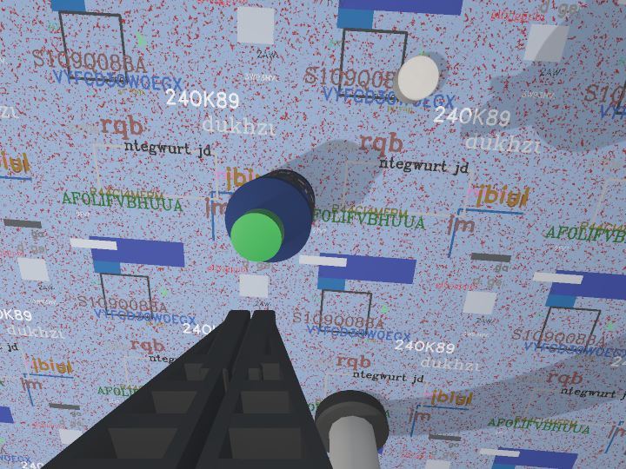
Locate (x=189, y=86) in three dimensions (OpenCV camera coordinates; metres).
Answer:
(-0.112, -0.135, 0.264)

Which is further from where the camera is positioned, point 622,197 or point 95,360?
point 95,360

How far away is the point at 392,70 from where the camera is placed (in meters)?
0.255

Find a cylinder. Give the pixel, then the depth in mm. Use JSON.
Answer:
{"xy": [416, 79], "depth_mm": 236}

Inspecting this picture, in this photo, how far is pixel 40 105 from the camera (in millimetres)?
273

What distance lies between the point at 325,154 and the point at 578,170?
0.238 meters

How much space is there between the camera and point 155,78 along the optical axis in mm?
263

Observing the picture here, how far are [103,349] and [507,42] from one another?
0.526 metres

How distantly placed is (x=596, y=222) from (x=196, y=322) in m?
0.431

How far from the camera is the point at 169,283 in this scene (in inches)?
12.67

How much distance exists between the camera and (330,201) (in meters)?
0.290

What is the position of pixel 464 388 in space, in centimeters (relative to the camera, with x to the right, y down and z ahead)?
(18.2, 18.5, 34.8)

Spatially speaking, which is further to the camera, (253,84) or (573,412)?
(573,412)

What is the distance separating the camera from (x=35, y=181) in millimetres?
294

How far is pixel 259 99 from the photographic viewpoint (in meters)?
0.265

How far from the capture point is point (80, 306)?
33.4 centimetres

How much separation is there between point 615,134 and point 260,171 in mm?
327

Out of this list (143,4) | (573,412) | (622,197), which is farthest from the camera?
(573,412)

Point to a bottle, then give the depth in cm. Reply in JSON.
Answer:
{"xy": [270, 216], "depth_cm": 17.0}
